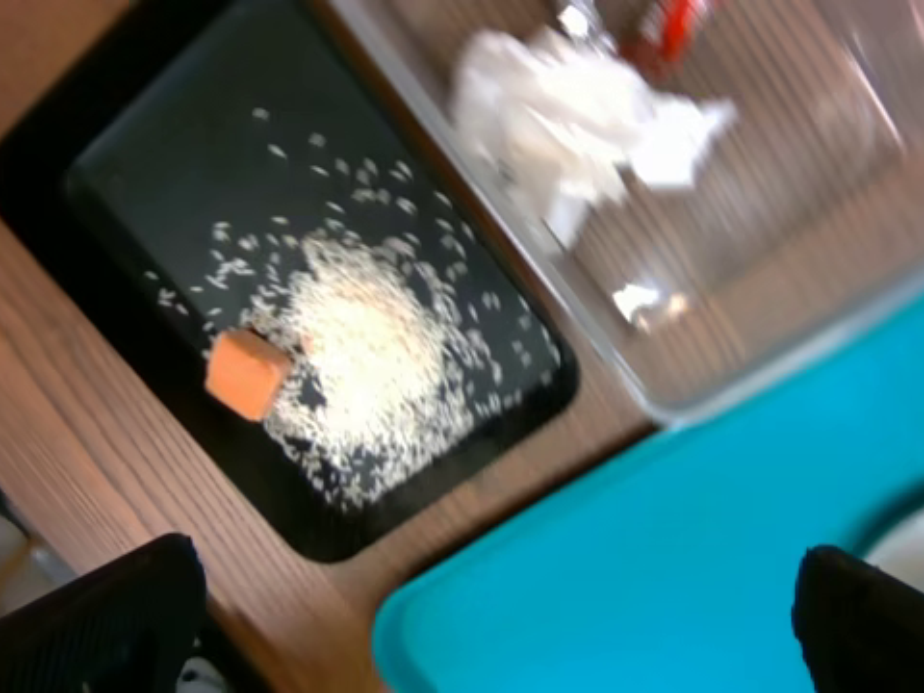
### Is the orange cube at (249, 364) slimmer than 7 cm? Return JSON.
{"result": true}

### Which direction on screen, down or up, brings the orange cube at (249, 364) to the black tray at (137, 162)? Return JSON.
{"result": "up"}

